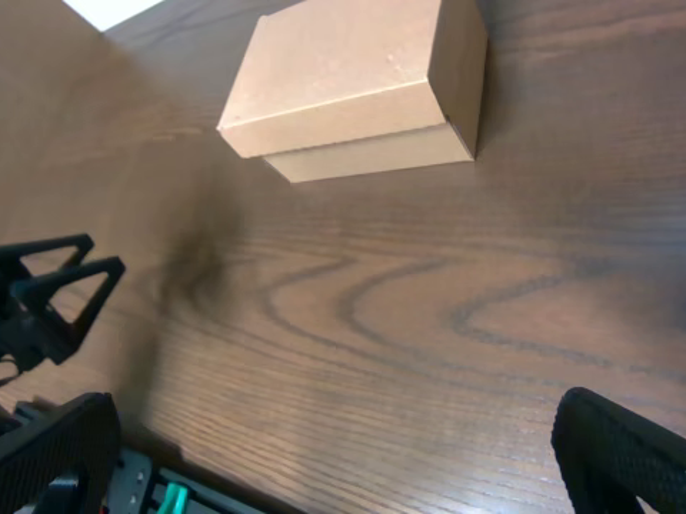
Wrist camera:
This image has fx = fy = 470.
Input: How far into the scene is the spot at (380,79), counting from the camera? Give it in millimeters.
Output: Estimated at 319mm.
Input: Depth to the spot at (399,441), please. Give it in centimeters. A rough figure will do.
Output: Roughly 33cm.
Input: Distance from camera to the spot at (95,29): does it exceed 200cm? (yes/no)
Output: No
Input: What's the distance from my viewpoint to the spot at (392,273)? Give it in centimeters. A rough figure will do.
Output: About 38cm from the camera.
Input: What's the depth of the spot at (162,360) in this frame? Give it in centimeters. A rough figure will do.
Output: About 49cm from the camera.
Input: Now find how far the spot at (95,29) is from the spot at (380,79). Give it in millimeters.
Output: Straight line: 974mm.
